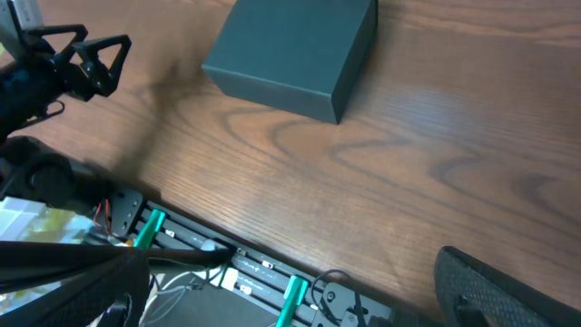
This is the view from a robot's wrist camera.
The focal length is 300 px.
- Tell me if pixel (564, 292) is nearer to the camera than 20 cm.
- No.
- Distance from camera to pixel (505, 26) minus distance to pixel (118, 260): what is it? Answer in cm. No need to be exact.
- Looks like 32 cm.
- For this image, determine the depth of pixel (375, 137). Answer in cm. No need to be exact.
- The depth is 41 cm.
